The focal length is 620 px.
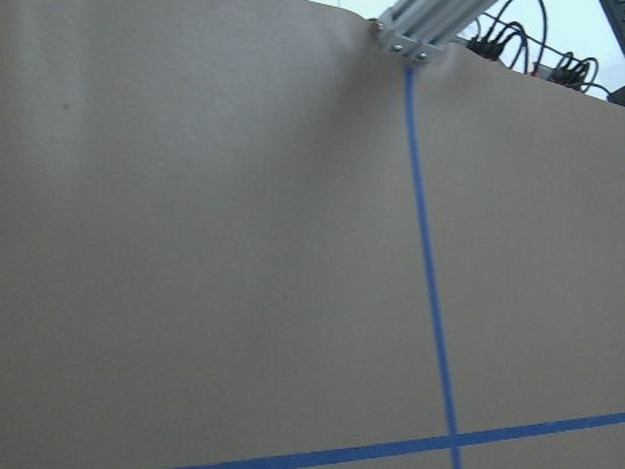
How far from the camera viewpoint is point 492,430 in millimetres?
528

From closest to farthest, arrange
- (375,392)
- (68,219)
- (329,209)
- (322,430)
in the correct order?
(68,219) < (322,430) < (375,392) < (329,209)

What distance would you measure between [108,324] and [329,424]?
0.17m

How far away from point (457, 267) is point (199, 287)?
0.25 meters

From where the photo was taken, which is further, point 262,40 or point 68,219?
point 262,40

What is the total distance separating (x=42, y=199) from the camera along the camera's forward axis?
401 millimetres

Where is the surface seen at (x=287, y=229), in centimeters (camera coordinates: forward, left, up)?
(48.7, 1.9, 0.4)

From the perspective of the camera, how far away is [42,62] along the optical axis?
43.0 cm

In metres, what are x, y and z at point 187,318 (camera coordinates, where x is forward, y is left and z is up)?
(0.423, 0.084, -0.057)

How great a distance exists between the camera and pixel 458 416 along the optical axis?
1.686 feet

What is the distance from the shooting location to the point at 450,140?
2.024 ft

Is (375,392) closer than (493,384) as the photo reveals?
Yes

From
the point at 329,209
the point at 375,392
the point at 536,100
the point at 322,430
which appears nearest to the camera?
the point at 322,430

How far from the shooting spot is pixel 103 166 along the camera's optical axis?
16.86 inches

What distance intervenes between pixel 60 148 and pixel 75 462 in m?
0.20

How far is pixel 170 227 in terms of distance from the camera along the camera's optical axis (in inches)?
17.26

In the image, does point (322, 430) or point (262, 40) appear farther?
point (262, 40)

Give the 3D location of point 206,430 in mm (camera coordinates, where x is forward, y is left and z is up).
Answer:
(405, 69, -129)

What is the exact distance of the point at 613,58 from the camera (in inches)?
41.86

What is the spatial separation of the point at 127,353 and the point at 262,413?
10.1cm

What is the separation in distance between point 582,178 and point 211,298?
0.49 metres

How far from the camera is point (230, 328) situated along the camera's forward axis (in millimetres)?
436

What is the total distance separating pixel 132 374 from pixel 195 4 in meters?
0.30
